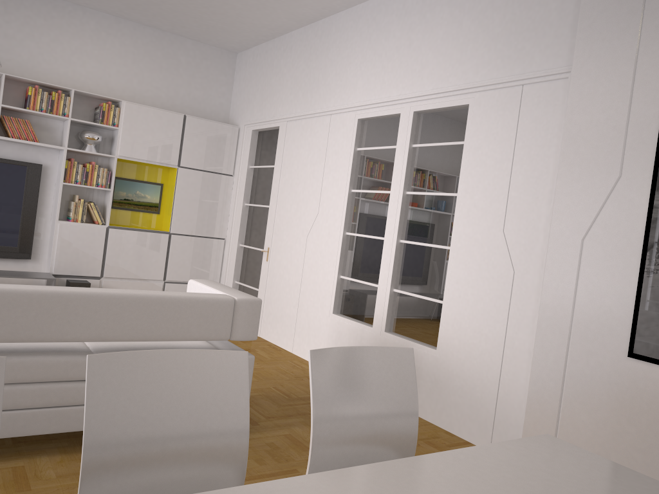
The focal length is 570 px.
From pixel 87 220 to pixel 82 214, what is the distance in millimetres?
279

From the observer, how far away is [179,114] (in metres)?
6.96

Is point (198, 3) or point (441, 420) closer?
point (441, 420)

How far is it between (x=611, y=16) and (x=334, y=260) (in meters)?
3.07

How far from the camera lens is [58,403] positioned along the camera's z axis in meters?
2.89

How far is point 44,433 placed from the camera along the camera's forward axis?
2.86 metres

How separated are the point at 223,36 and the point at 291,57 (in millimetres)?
1134

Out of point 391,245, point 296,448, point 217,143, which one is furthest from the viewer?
point 217,143

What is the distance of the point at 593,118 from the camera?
127 inches

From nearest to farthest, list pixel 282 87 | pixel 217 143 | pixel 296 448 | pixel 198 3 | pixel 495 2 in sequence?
pixel 296 448, pixel 495 2, pixel 198 3, pixel 282 87, pixel 217 143

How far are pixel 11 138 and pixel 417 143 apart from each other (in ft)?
14.0

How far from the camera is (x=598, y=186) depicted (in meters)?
3.15

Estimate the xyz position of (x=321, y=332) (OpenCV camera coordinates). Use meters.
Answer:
(-0.08, 0.94, 5.47)

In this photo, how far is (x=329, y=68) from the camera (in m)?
5.81

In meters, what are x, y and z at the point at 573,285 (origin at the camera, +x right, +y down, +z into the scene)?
(1.38, 0.28, 3.22)

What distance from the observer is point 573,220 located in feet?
10.7

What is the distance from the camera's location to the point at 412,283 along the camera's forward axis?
4.58 meters

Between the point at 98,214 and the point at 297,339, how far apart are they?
2.79 metres

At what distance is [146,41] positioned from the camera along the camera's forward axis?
7040 mm

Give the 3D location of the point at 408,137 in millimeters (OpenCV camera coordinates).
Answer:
(653, -805, 4728)

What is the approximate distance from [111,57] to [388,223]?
4215 millimetres

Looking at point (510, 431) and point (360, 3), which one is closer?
point (510, 431)

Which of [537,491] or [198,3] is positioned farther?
[198,3]
